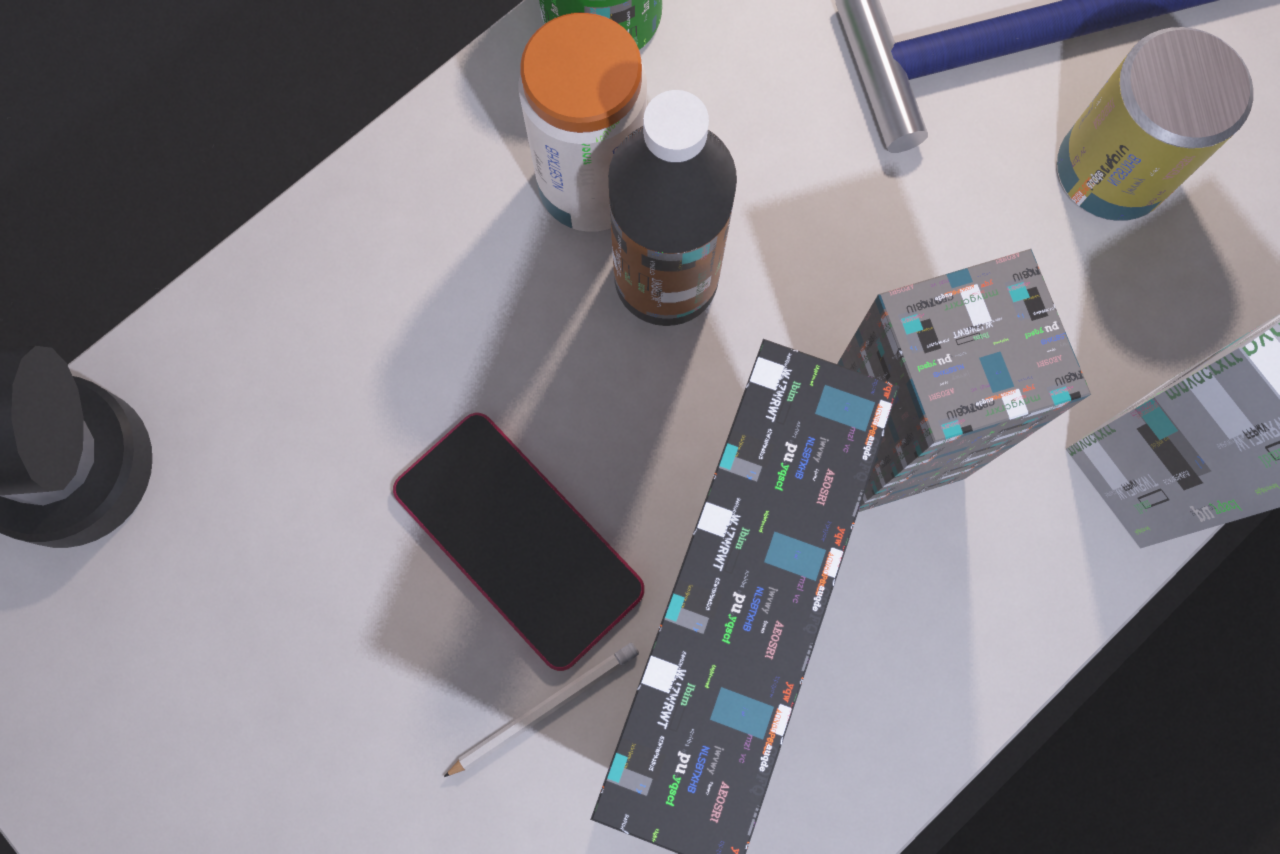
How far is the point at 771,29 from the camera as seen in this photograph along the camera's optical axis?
0.777 m

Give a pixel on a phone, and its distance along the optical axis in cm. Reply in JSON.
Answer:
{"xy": [519, 541], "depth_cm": 69.2}

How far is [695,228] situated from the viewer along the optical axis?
0.588 metres

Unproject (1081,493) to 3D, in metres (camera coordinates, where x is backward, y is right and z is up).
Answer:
(-0.706, 0.267, -0.040)

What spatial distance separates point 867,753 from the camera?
2.205ft

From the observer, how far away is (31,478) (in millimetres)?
578

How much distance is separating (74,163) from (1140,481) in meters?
1.571

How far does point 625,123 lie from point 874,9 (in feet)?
0.758

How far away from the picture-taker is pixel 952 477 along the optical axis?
0.674 meters

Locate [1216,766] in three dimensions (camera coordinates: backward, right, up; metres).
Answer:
(-1.053, 0.520, -0.306)

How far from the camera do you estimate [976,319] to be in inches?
20.33

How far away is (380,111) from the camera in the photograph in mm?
1713

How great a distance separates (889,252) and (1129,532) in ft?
0.735

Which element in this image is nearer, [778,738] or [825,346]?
[778,738]

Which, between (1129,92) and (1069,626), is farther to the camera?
(1069,626)

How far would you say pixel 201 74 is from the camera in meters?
1.726

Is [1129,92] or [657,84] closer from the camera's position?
[1129,92]

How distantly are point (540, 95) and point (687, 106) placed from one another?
0.334 feet

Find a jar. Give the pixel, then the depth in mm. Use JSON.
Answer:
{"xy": [580, 112], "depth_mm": 603}
